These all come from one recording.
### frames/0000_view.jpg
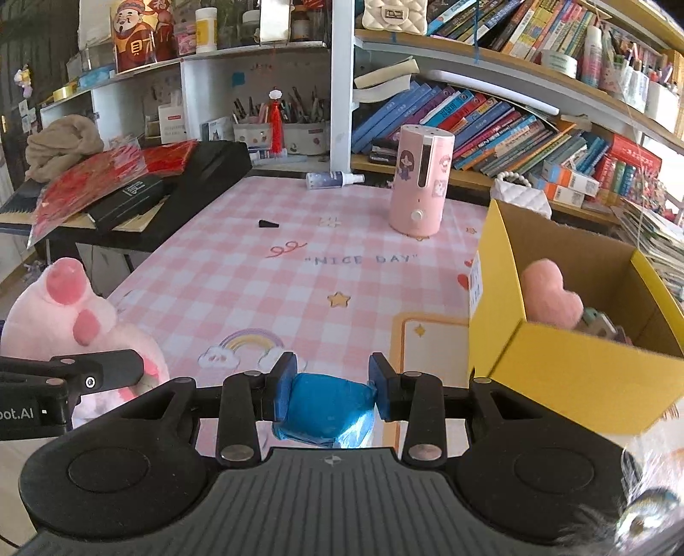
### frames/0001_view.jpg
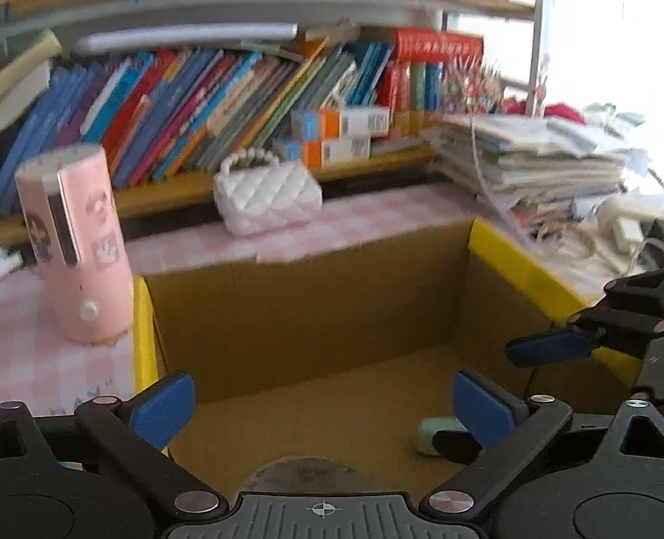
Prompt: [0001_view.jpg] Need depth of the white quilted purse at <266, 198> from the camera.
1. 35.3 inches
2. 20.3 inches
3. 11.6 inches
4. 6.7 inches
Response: 2

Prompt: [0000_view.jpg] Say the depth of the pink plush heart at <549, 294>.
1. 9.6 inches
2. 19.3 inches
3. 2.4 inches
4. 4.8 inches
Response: 1

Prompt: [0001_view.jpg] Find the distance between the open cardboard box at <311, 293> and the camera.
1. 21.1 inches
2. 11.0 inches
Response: 2

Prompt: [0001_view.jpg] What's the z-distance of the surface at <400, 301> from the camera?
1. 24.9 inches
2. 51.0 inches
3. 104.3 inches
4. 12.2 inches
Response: 4

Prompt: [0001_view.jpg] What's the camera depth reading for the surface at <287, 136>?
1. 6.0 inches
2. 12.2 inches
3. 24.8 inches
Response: 3

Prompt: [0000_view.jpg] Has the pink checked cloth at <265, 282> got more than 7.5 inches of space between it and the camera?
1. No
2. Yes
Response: 2

